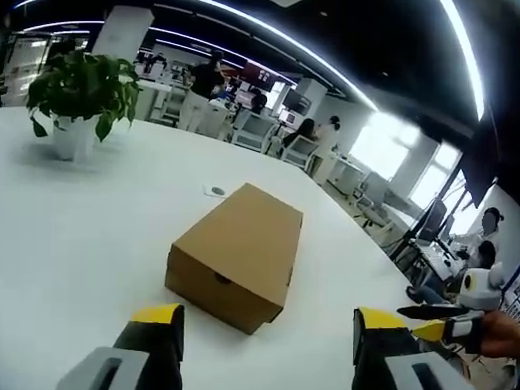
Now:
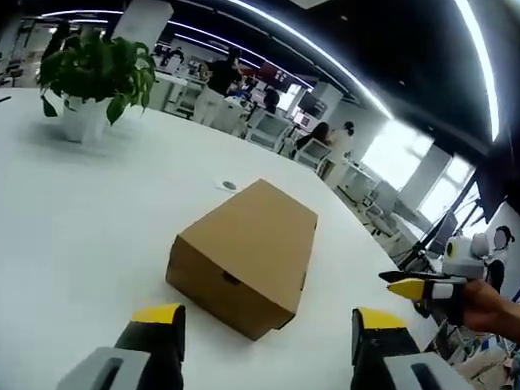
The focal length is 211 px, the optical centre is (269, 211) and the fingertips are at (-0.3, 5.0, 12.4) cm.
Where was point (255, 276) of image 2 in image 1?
[245, 275]
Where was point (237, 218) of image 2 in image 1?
[226, 223]
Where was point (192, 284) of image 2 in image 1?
[187, 287]
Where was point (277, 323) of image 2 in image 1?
[268, 317]
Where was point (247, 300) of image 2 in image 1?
[239, 298]
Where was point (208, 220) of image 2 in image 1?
[200, 227]
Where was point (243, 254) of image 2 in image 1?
[233, 256]
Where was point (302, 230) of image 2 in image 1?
[288, 230]
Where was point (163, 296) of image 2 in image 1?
[162, 298]
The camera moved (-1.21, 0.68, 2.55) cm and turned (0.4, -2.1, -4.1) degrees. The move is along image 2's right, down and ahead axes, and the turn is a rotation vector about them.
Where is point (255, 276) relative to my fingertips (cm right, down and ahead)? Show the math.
Match in image 1: (245, 275)
Lens distortion: small
Without the rotation = (245, 275) rotated by (-0.4, 2.1, 4.1) degrees = (248, 275)
Parallax in x = 248 − 255 = -7 px, too small to triangulate
Estimated depth ≈ 22.6 cm
Right of the camera ≈ -1.5 cm
Down from the camera ≈ 7.2 cm
From the fingertips = (right, down, depth) − fingertips = (-1.5, 7.2, 22.6) − (-0.3, 5.0, 12.4) = (-1.2, 2.2, 10.2) cm
Is that point where the fingertips would close? no
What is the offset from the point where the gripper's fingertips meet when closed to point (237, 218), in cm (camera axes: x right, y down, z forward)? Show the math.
Match in image 1: (226, 223)
Lens distortion: small
Without the rotation = (226, 223) rotated by (-0.4, 2.1, 4.1) degrees = (233, 222)
Parallax in x = 233 − 237 = -4 px, too small to triangulate
Estimated depth ≈ 30.1 cm
Right of the camera = (x − centre x) × depth / focal length = (237 − 269) × 30.1 / 211 = -4.6 cm
Down from the camera = (y − centre y) × depth / focal length = (218 − 211) × 30.1 / 211 = 1.0 cm
From the fingertips = (right, down, depth) − fingertips = (-4.6, 1.0, 30.1) − (-0.3, 5.0, 12.4) = (-4.3, -4.0, 17.7) cm
Is that point where the fingertips would close? no
